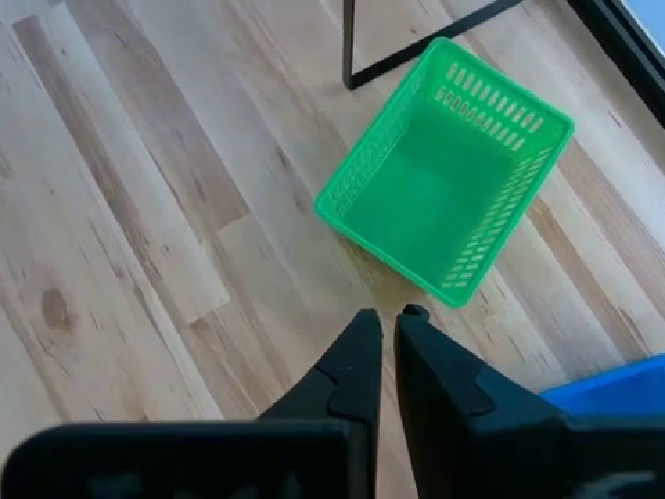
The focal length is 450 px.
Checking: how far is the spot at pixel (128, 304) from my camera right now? about 12.8 in
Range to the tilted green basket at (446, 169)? about 13.6 in
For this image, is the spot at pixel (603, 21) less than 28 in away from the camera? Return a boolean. true
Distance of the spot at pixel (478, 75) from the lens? about 12.2 in
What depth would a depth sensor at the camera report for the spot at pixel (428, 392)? about 3.0 in
